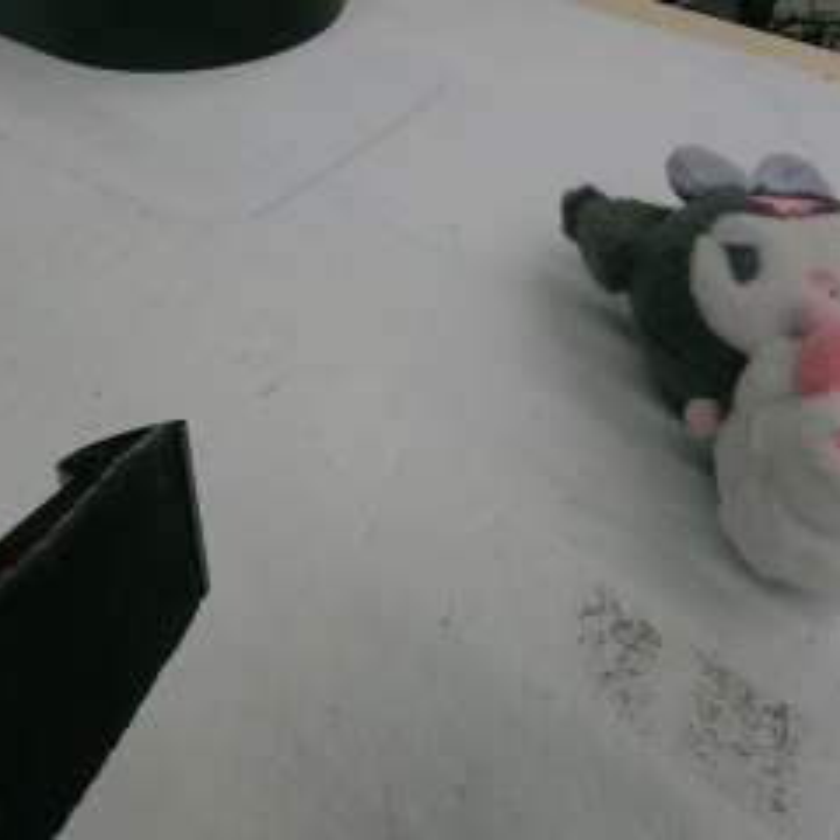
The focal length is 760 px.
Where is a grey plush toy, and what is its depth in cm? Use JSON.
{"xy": [764, 253], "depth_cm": 16.5}
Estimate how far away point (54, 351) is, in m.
0.206
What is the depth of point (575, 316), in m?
0.224
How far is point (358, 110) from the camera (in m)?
0.298
